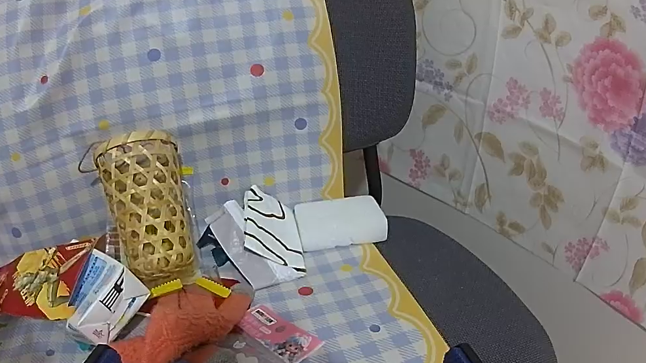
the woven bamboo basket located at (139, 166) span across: 7.2 cm
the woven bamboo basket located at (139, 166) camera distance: 36.4 cm
